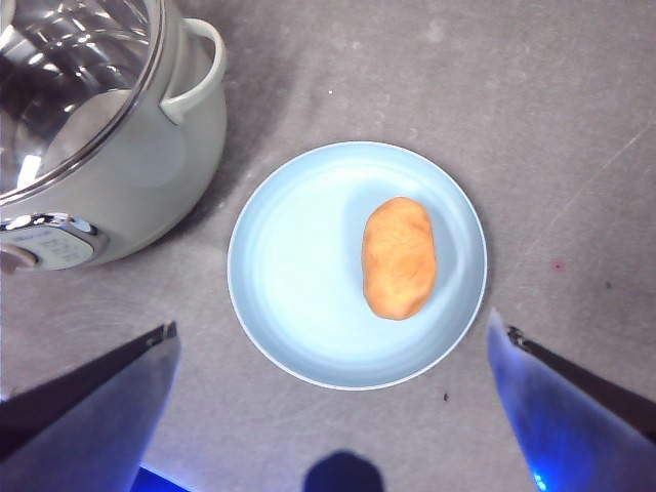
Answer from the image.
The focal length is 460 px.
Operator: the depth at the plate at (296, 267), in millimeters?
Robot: 381mm
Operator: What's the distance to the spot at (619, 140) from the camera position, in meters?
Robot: 0.385m
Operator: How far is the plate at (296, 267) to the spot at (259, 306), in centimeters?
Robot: 4.4cm
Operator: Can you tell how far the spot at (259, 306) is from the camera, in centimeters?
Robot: 36.9cm
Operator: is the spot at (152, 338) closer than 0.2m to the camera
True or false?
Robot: true
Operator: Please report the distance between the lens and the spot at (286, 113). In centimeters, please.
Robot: 43.7cm
